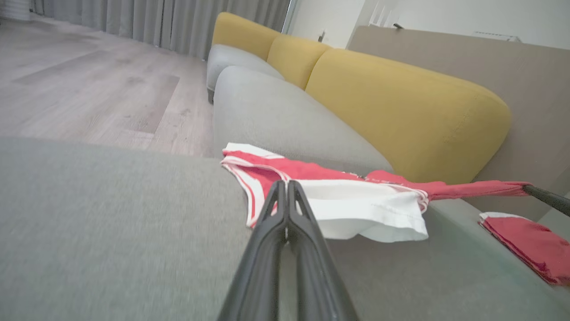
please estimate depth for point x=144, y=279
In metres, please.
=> About 0.156 metres from the camera.
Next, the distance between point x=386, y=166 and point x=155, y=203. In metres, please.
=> About 0.696 metres apart.
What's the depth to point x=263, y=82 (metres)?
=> Around 1.073 metres.
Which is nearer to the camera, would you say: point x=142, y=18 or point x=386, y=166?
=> The nearer one is point x=386, y=166.
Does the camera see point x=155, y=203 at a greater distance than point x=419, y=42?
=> no
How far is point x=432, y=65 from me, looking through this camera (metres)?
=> 1.042 metres, roughly.
